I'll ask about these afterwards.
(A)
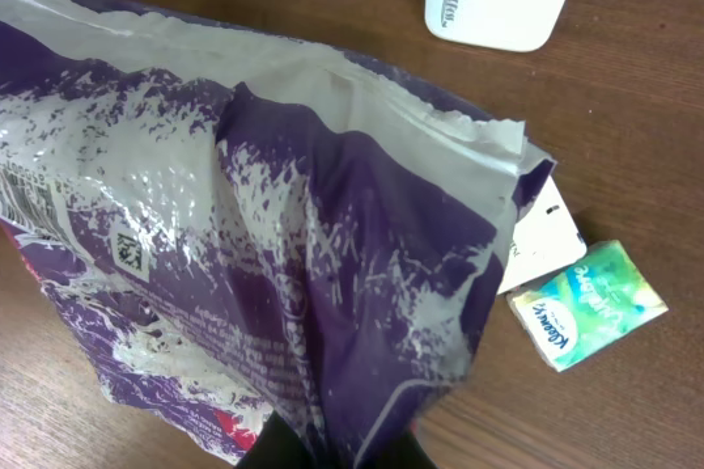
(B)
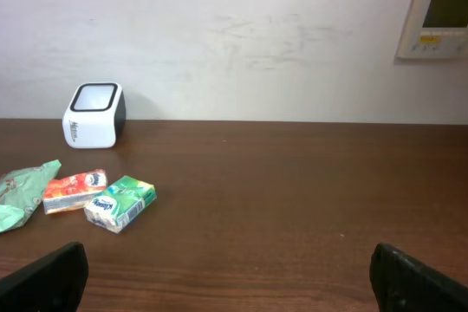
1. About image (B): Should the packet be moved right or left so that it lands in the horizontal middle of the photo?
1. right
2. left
1.
